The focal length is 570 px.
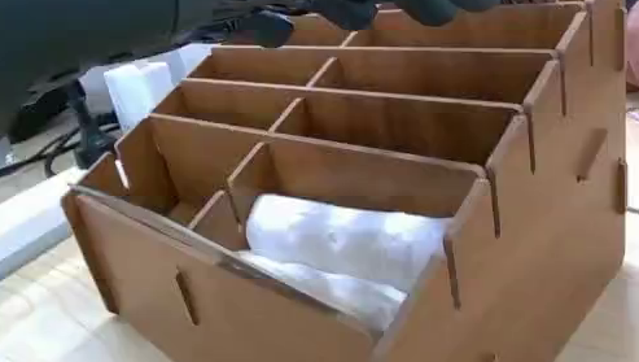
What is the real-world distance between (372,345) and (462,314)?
3.2 centimetres

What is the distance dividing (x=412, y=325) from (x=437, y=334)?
0.013 m

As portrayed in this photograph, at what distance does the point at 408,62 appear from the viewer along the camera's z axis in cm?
21.5

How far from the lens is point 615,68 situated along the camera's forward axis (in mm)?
205

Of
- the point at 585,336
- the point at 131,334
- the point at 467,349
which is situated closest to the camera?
the point at 467,349

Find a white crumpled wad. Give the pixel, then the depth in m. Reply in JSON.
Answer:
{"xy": [342, 249], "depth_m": 0.183}

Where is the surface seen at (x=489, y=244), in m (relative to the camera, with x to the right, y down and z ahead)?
(0.048, 0.018, 0.158)

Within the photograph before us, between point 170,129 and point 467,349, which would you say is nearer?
point 467,349

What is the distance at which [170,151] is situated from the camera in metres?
0.290

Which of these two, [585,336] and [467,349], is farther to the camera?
[585,336]

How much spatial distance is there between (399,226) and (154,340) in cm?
15.0

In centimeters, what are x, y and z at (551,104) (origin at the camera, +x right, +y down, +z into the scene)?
(7.3, -2.4, 17.2)

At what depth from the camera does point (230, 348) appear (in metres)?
0.201

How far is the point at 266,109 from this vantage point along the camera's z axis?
25.4cm

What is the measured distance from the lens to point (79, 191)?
267mm

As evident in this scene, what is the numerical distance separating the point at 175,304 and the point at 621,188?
188 mm

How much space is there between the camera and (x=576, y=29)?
0.177 meters

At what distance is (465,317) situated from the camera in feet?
0.509
